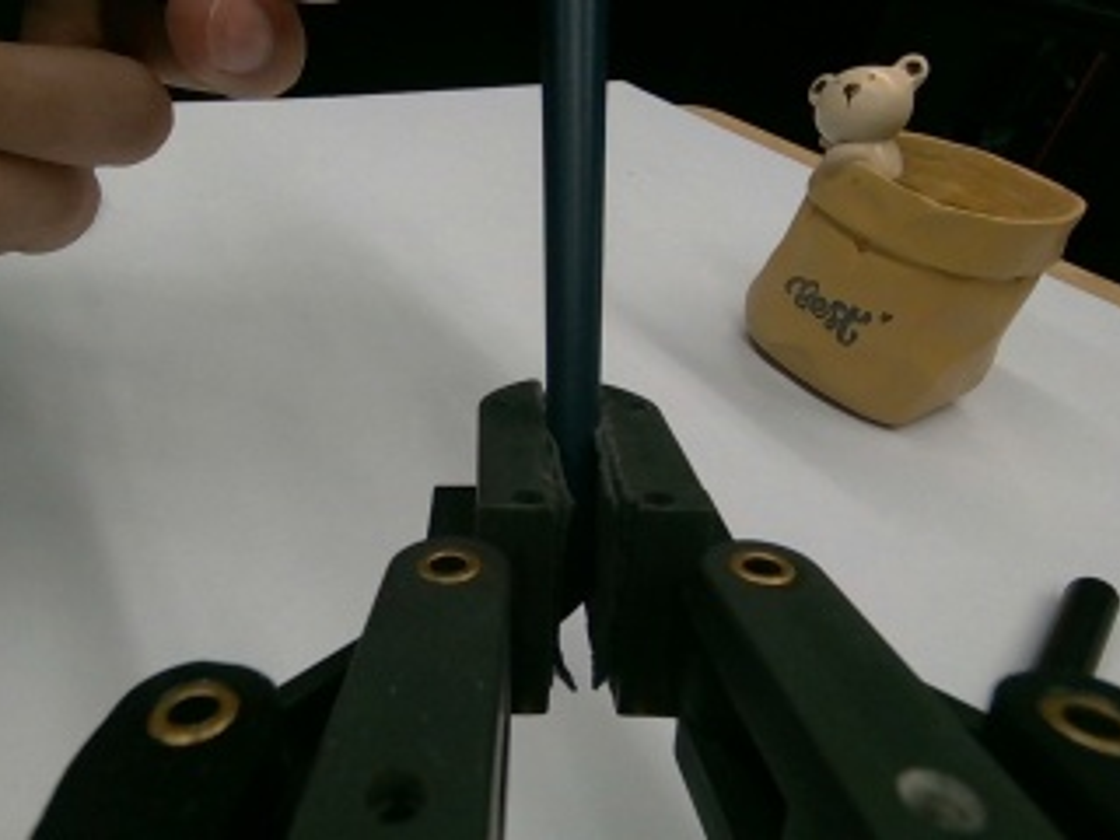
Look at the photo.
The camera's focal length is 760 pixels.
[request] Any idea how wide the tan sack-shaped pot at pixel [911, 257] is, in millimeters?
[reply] 73
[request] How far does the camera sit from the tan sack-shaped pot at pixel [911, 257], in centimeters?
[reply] 22.7
